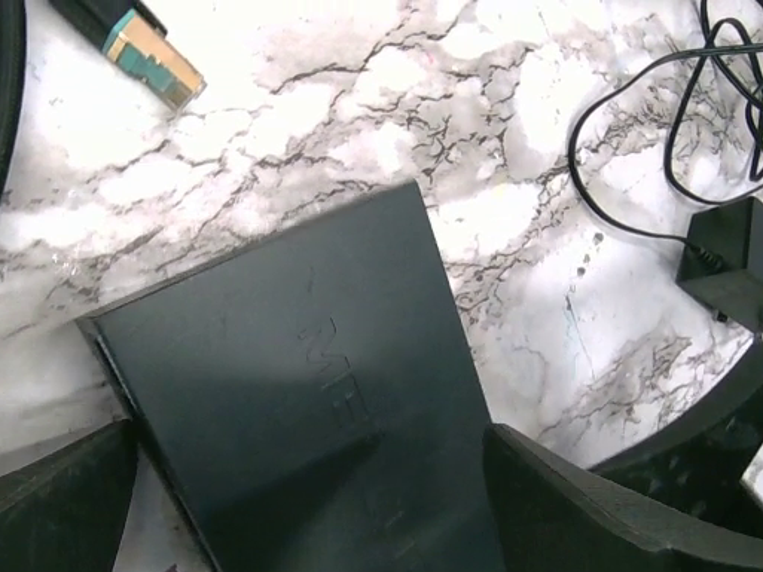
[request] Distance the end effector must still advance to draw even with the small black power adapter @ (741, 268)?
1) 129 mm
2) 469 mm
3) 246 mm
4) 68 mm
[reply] 1) 129 mm
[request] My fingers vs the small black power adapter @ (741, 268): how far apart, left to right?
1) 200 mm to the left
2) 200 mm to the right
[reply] 2) 200 mm to the right
